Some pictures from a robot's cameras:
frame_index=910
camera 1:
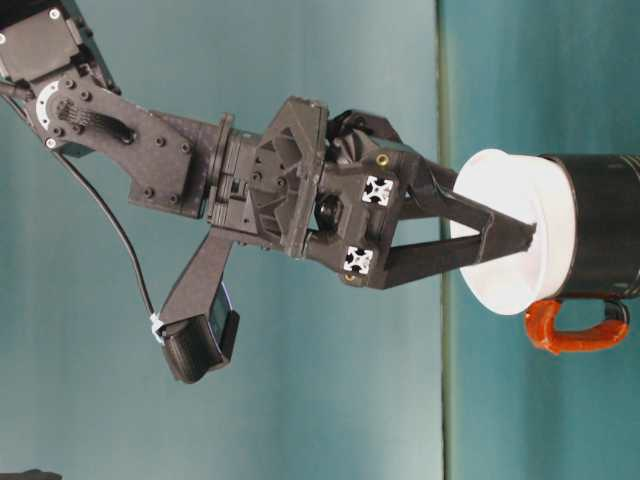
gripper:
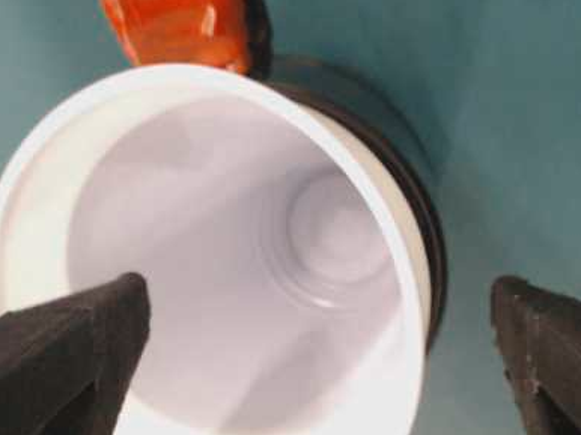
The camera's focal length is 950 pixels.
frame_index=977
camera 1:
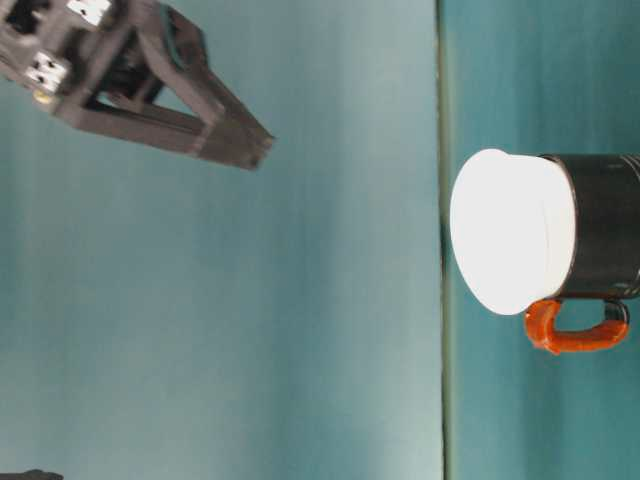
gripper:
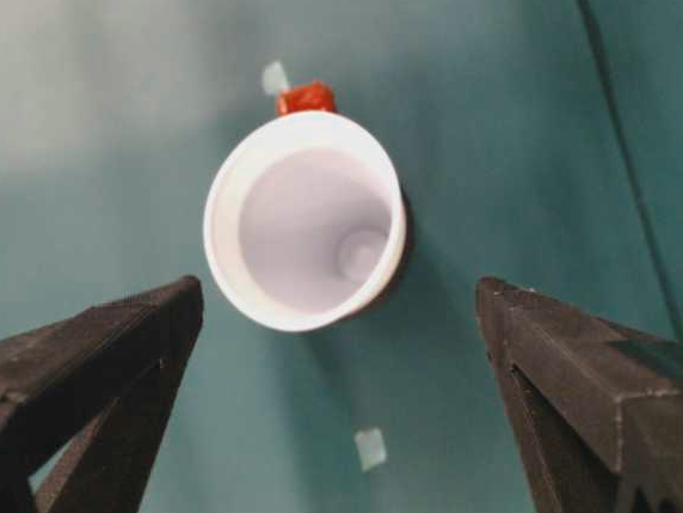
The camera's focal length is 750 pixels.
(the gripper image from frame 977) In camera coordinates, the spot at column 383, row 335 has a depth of 14.1 inches.
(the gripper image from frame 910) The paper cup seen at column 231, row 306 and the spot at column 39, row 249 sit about 2.2 inches from each other.
